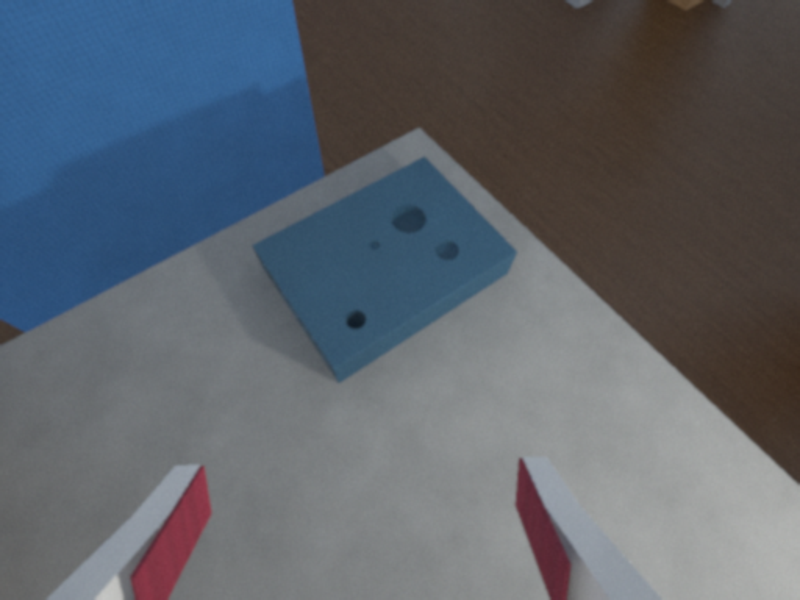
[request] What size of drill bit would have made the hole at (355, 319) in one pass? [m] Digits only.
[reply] 0.020
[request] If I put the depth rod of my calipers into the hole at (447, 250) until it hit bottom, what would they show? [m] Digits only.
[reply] 0.007
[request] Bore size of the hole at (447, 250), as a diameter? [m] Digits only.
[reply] 0.025
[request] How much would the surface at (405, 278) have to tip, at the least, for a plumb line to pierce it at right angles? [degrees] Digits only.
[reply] 0
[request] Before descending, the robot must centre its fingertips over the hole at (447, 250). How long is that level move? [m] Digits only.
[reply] 0.249
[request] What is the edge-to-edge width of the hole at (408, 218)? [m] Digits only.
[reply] 0.038
